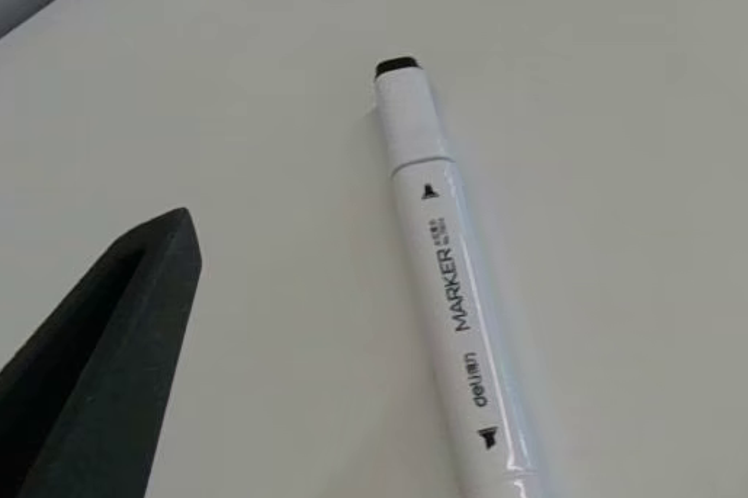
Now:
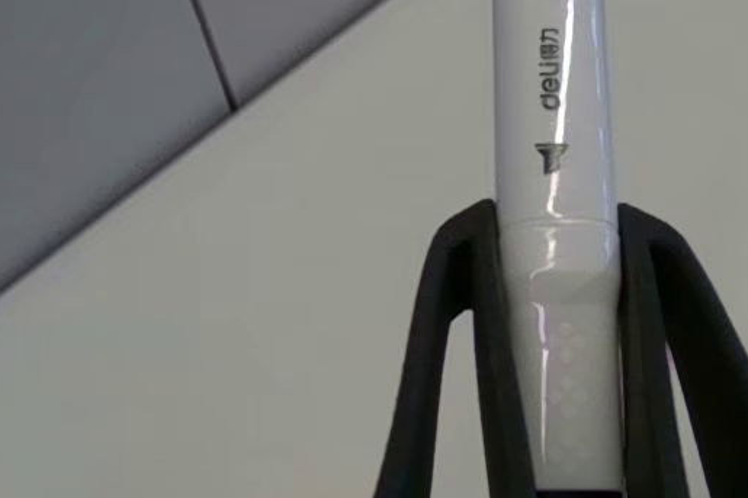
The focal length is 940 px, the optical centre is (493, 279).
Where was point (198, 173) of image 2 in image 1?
out of view
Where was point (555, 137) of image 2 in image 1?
moved
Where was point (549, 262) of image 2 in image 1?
moved
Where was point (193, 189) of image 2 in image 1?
out of view
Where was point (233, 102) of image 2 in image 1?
out of view
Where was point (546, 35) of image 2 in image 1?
moved
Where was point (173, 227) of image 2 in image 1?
out of view
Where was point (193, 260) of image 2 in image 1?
out of view
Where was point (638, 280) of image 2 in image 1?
on the gripper
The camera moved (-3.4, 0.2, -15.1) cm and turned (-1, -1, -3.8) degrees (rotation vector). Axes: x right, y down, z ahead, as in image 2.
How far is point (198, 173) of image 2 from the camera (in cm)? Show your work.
Match in image 1: out of view, so can't triangulate
Depth by eye ≈ 40.5 cm
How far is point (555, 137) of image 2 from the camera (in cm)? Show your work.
Match in image 1: it moved, so can't triangulate
Depth by eye ≈ 12.2 cm
